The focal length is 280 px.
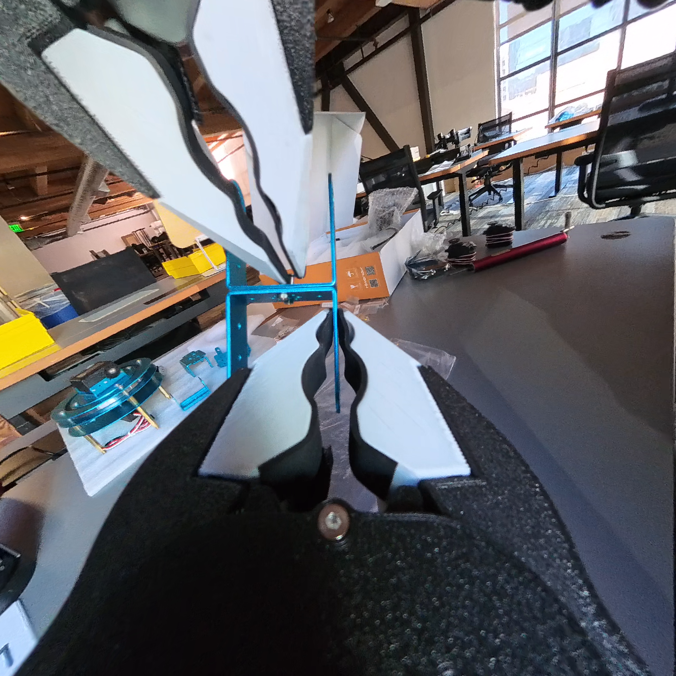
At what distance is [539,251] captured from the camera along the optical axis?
0.495 meters

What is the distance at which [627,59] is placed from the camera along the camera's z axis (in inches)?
153.41

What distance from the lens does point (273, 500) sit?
0.058 meters

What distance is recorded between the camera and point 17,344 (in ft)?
3.353

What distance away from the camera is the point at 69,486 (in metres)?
0.344

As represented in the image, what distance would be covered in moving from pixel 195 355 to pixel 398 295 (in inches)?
14.76

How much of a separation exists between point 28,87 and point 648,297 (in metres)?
0.494

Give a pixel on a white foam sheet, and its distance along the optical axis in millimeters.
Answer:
[110,471], 337 millimeters

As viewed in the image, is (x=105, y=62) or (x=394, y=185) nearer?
(x=105, y=62)

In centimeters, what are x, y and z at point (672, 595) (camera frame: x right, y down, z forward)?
(16.2, 12.4, 13.7)

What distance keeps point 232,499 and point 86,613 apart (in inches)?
0.97

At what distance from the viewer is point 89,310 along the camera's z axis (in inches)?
65.91

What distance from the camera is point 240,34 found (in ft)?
0.267

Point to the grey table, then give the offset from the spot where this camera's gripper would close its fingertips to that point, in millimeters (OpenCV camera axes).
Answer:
[548,347], offset (220, 25, 144)

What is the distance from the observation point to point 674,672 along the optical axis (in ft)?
0.394

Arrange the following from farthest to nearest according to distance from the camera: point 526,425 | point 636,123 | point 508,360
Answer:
point 636,123 > point 508,360 > point 526,425

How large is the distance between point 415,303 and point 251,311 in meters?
0.422

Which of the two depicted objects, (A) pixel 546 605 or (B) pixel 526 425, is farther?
(B) pixel 526 425

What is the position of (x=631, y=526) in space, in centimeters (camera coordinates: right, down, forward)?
(16.7, 10.8, 16.2)
